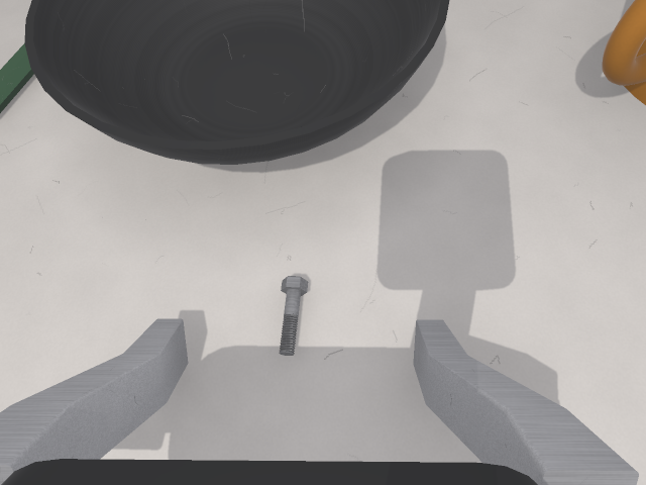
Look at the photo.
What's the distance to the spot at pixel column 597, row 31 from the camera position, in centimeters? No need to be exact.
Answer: 21 centimeters.
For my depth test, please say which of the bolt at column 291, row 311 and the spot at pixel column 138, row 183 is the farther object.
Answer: The spot at pixel column 138, row 183 is deeper.
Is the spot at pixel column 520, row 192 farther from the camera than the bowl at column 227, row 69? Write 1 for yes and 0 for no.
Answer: 0
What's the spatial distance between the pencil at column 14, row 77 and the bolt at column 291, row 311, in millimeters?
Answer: Roughly 170 millimeters.
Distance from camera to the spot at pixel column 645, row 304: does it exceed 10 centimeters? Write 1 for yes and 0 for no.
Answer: 1
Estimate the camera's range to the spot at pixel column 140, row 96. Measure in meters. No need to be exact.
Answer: Estimated at 0.19 meters.
